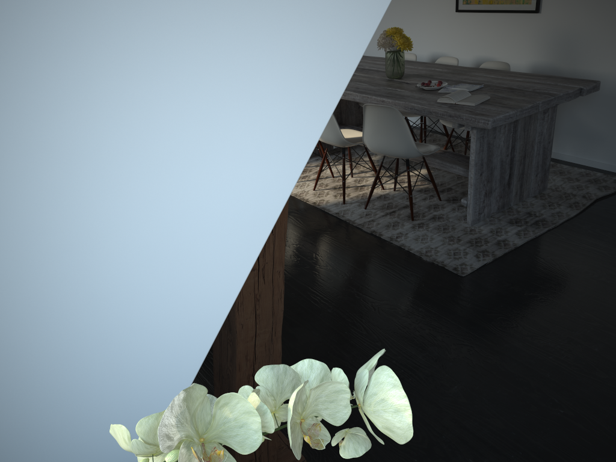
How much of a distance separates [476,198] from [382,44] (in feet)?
4.48

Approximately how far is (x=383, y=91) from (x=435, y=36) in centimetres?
174

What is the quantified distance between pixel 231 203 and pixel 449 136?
395 cm

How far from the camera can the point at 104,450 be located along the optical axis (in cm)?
65

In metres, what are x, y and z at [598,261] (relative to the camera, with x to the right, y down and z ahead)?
(1.62, 0.17, 2.97)

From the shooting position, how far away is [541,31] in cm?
420

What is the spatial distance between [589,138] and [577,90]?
1000 mm

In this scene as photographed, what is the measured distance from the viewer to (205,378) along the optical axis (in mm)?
2377

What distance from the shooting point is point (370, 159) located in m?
4.03

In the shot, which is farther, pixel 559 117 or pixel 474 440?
pixel 559 117

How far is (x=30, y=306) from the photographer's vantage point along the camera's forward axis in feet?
1.77

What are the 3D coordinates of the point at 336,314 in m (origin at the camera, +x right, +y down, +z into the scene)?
(0.15, 0.43, 2.72)

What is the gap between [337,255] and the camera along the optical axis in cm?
327

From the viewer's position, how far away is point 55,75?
49 centimetres

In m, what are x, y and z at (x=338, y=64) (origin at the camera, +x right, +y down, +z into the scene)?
(0.04, -0.21, 0.67)

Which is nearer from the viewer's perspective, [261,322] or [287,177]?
[287,177]

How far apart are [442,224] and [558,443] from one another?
180 cm

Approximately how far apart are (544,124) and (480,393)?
2.17 meters

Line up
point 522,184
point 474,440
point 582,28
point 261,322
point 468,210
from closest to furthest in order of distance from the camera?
point 261,322
point 474,440
point 468,210
point 522,184
point 582,28

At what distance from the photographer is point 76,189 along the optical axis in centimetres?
53

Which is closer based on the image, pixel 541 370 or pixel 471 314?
pixel 541 370

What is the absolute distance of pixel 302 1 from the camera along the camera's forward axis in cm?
61

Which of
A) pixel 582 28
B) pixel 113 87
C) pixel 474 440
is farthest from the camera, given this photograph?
pixel 582 28
